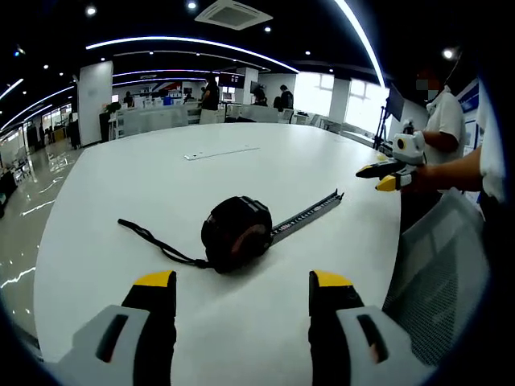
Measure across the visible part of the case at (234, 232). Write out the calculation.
True size ≈ 8.4 cm
Endpoints: (205, 247), (270, 214)
Apparent size = √((270 - 205)² + (247 - 214)²) = 73 px
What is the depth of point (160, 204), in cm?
29.1
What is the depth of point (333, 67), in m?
4.384
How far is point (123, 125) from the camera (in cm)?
77.3
